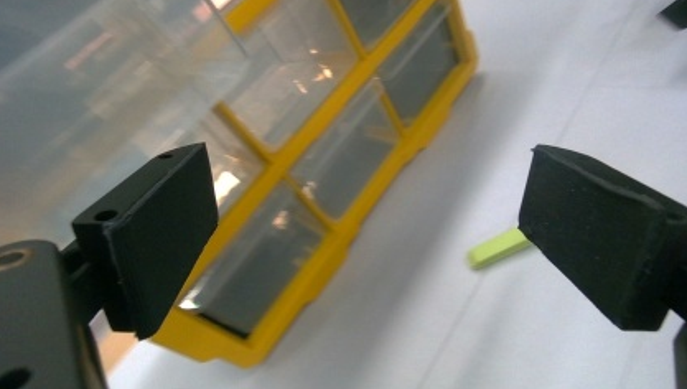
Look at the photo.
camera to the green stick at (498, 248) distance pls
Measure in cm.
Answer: It's about 26.1 cm away.
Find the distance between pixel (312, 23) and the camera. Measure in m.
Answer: Its depth is about 0.264 m.
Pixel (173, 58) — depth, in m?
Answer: I'd estimate 0.207 m.
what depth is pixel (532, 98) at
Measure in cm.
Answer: The depth is 35.0 cm.
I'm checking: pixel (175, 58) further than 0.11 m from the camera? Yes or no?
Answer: yes
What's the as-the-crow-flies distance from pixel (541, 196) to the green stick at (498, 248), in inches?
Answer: approx 7.5 in
